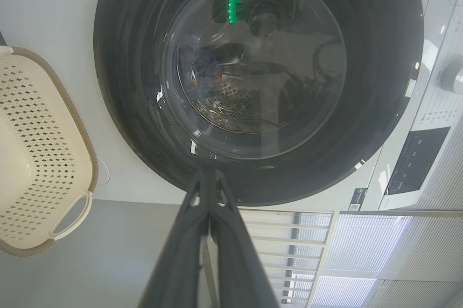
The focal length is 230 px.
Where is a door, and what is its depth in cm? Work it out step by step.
Pixel: (127, 65)
Edges: (101, 89), (405, 89)
Apparent size = 405 − 101 = 304 px
True size ≈ 45.9 cm
Distance from the camera = focal length × true size / apparent size = 230 × 45.9 / 304 = 34.7 cm
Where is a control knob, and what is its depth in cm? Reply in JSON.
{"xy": [460, 74], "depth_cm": 31.2}
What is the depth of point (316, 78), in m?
0.371
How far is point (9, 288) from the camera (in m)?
0.419
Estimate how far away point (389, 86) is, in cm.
31.1
